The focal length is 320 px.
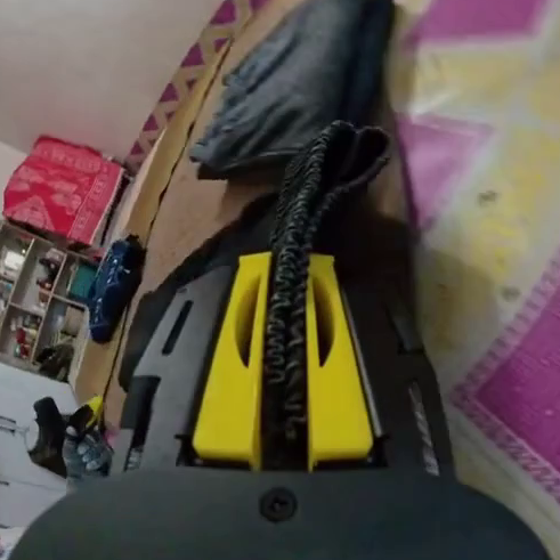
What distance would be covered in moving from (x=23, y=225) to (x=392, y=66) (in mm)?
3169

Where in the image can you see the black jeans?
(302,213)

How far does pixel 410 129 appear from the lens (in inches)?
10.02

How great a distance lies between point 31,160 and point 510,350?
345.0cm

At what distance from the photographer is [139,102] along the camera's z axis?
6.926 ft

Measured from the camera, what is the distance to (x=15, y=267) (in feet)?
7.777

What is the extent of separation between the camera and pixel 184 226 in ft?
2.331

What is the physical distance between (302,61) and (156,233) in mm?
735

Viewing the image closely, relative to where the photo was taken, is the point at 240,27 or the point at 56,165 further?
the point at 56,165

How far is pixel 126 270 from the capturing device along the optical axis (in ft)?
2.966

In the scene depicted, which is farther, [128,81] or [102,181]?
[102,181]

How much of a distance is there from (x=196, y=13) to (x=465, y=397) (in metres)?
2.115

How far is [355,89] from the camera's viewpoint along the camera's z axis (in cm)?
28.1

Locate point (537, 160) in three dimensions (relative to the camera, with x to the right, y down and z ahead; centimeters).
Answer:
(16.0, -7.1, 15.3)

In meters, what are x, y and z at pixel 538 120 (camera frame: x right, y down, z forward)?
(0.171, -0.102, 0.155)

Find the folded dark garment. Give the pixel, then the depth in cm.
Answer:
[297, 88], 30.0 cm

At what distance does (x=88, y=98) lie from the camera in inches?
81.02

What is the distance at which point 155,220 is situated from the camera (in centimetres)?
102.1

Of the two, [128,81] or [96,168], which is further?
[96,168]
